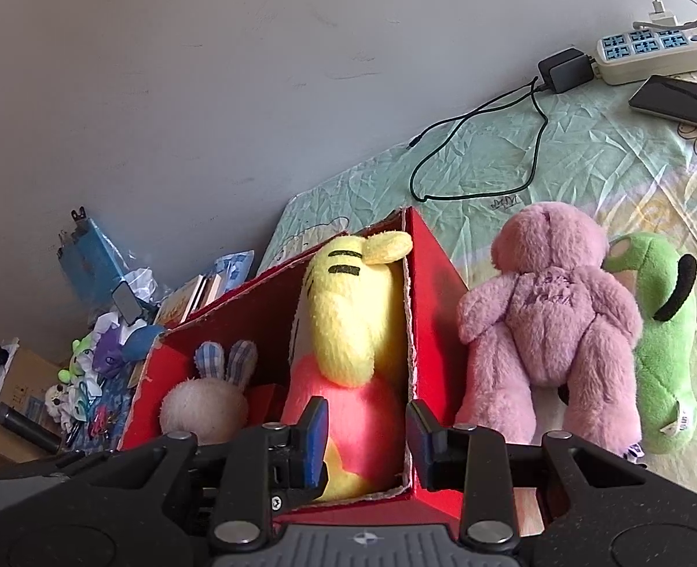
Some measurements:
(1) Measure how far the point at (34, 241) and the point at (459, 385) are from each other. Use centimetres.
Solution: around 122.1 cm
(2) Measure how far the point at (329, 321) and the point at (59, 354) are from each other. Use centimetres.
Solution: around 175.9 cm
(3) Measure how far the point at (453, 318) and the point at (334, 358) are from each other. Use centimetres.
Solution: around 9.5 cm
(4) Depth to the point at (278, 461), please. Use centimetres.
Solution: around 9.4 cm
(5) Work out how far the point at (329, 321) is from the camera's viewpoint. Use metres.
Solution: around 0.200 m
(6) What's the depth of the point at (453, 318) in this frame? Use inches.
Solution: around 10.2 in
